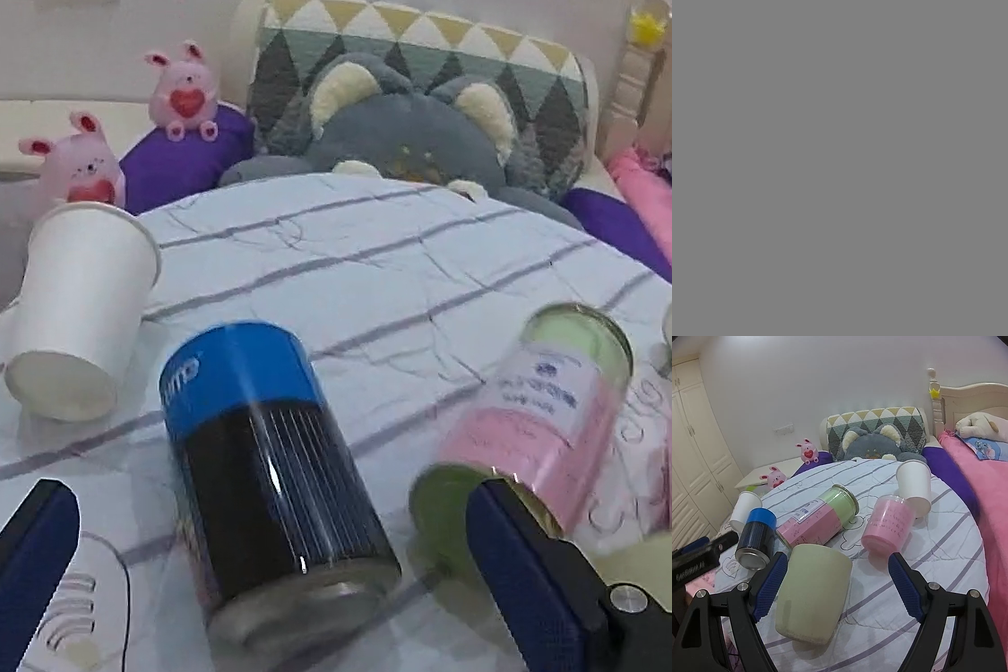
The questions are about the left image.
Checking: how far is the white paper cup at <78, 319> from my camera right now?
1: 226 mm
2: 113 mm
1
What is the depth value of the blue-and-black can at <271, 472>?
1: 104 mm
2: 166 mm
2
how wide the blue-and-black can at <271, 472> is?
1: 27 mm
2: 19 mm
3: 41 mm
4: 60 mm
4
